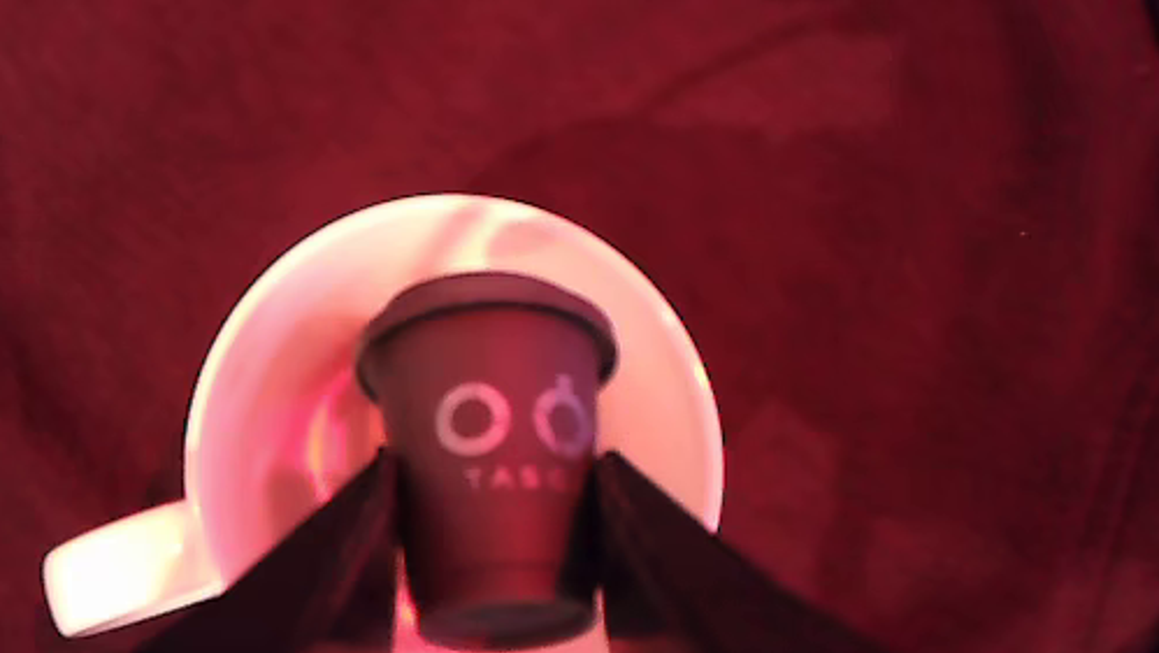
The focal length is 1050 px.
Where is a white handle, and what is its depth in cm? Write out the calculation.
Location: (142, 565)
Edge pixels: (113, 523), (144, 618)
Apparent size = √((144 - 113)² + (618 - 523)²) = 100 px
Real size ≈ 1.5 cm
Distance = focal length × real size / apparent size = 1050 × 1.5 / 100 = 15.8 cm
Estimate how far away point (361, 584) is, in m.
0.10
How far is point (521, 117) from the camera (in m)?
0.26
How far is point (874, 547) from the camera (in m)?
0.24
